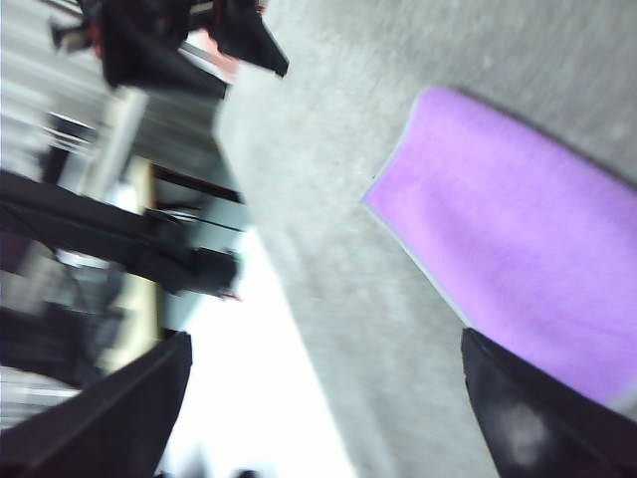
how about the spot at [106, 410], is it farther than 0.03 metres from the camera Yes.
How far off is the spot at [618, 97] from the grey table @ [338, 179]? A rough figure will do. Roughly 0.26 metres.
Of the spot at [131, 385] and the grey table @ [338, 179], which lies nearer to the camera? The spot at [131, 385].
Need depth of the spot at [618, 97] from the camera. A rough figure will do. Roughly 0.25 metres.
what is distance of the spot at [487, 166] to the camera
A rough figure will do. Roughly 0.30 metres.
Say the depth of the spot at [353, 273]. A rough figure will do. Roughly 0.41 metres.
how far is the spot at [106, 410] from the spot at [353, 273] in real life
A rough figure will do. Roughly 0.33 metres.
